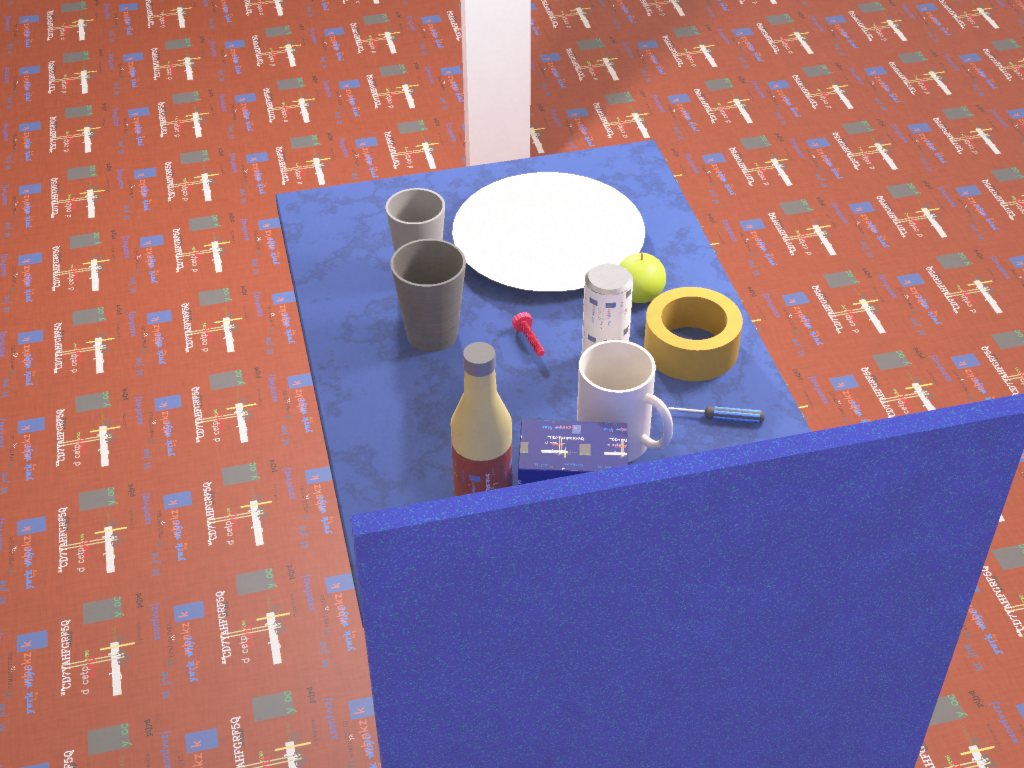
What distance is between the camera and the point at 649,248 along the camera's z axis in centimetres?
185.6

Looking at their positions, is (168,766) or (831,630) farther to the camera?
(168,766)

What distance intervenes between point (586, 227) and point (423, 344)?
0.30 metres

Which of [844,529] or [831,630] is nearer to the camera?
[844,529]

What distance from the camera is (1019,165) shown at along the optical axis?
10.583 ft

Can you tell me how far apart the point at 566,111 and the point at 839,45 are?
0.73 m

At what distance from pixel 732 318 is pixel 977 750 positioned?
896mm

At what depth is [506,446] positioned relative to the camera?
1441mm

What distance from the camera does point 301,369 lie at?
2.77 metres

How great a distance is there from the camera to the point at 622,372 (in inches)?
62.92

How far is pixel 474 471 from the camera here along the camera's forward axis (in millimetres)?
1448

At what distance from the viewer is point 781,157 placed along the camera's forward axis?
128.03 inches

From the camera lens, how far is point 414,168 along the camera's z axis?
3.23 meters

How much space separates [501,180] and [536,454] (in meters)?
0.56

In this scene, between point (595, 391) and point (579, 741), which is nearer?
point (579, 741)

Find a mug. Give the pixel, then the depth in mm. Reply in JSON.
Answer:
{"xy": [622, 406], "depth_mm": 1528}

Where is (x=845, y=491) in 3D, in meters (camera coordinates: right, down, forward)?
(0.266, 0.086, 1.173)

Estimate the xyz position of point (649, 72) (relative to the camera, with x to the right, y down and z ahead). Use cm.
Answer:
(32.8, -74.3, 350.5)
